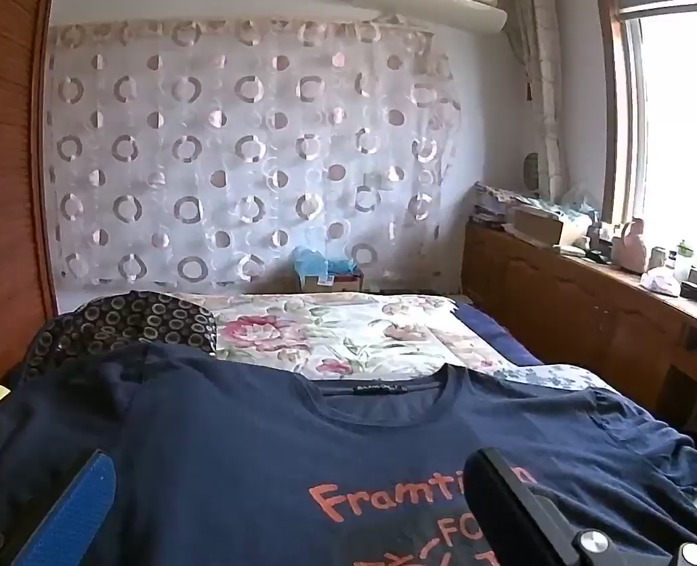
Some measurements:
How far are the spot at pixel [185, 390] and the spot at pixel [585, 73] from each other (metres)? 2.369 m
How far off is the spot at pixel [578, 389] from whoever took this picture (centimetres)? 45.3 cm
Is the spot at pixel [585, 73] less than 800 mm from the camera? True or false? False
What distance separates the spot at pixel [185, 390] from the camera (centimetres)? 27.1 cm
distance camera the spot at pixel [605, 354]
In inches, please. 55.3 in
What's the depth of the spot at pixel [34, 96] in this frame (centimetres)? 87.1 cm
